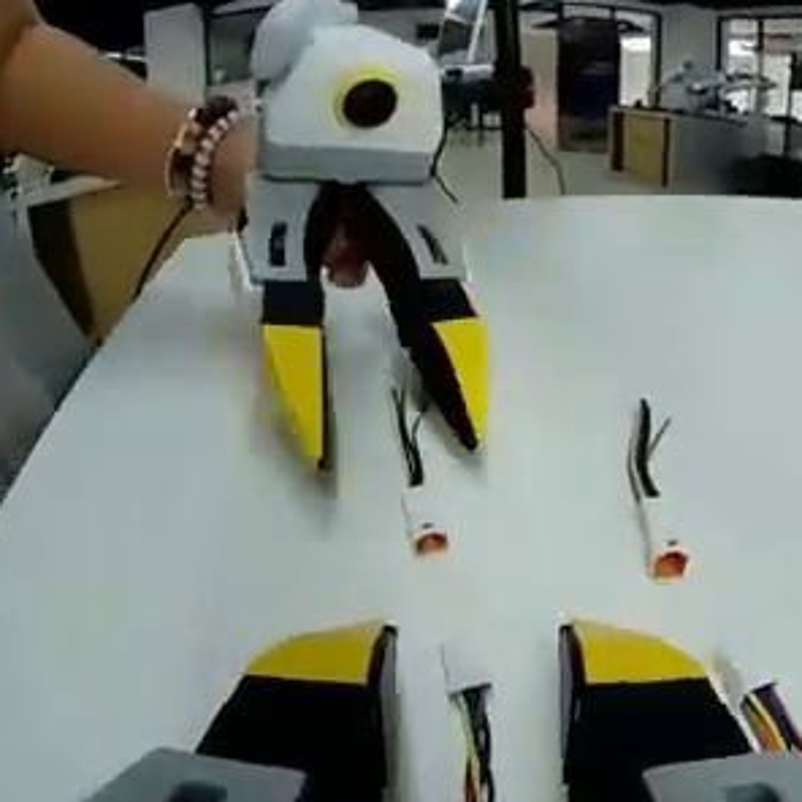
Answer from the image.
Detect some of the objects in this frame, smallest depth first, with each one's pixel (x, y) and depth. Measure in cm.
white connector with wires: [667, 551]; 15.1 cm
white connector with wires: [426, 532]; 16.9 cm
beaded bracelet: [191, 155]; 25.7 cm

